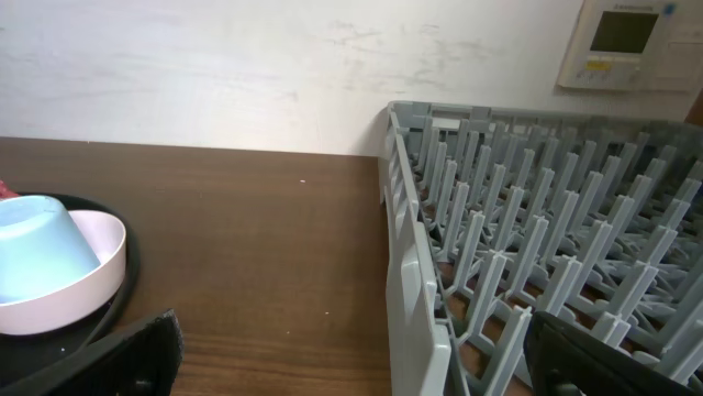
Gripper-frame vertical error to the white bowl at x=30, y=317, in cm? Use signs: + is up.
-11.6
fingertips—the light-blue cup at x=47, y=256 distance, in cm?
28.2
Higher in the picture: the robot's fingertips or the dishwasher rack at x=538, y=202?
the dishwasher rack at x=538, y=202
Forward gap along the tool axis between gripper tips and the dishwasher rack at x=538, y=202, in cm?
30.3
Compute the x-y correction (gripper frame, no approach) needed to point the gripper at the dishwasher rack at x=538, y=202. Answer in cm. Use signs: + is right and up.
22.0, -10.7
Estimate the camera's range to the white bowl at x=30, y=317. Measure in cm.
25.8
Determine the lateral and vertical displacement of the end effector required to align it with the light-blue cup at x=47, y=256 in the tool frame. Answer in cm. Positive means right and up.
-22.6, -8.0
